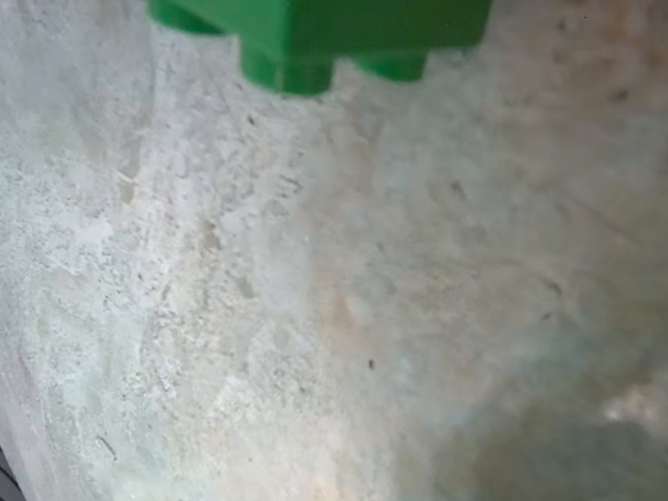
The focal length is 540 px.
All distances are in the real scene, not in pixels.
Between pixel (273, 295) and pixel (246, 322), how far is it? -> Somewhere around 1.5 cm.
Which is the more faraway one, pixel (346, 433) or pixel (465, 255)? -> Pixel (346, 433) is more distant.
what depth is pixel (218, 165) at -> Around 11.9 cm.
quick q: pixel (246, 322) farther from cam than pixel (453, 368)? (Y/N) -> Y.
depth of pixel (297, 382) -> I'd say 12.1 cm.
Straight-line distance, pixel (453, 368) to pixel (218, 165)? -> Straight line: 6.3 cm.
Where along the depth axis is pixel (273, 295), counting from the camera? -> Close to 11.8 cm.
